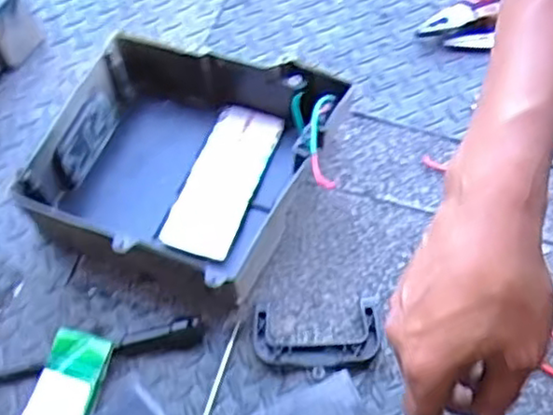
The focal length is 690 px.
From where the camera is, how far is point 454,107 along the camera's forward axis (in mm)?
717

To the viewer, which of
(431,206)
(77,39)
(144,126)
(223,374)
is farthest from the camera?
(77,39)

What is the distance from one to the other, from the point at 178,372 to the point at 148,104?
0.307 metres

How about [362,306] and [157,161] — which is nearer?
[362,306]

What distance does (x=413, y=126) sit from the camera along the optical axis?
715mm

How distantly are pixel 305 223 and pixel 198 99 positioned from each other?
0.187 metres

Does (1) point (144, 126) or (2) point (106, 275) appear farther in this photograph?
(1) point (144, 126)

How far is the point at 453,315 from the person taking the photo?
34.7cm

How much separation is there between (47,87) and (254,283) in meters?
0.354

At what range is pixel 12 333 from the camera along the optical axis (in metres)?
0.630

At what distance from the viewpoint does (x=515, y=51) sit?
35.0 centimetres

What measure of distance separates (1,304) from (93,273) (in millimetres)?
92

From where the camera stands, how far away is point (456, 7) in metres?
0.748

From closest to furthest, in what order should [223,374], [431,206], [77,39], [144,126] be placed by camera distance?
[223,374] < [431,206] < [144,126] < [77,39]

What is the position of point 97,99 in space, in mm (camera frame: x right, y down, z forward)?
(-182, -110, 692)

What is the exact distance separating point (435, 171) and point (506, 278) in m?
0.360

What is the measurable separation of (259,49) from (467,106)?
0.789 ft

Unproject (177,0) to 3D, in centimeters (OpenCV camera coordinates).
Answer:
(-12.0, -25.1, 83.0)

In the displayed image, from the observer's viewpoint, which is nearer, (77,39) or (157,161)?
(157,161)

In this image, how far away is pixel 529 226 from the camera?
1.112ft

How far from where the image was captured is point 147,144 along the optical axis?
72.2 centimetres

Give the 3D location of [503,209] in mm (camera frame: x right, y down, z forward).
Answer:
(110, 1, 336)

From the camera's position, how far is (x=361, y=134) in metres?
0.716
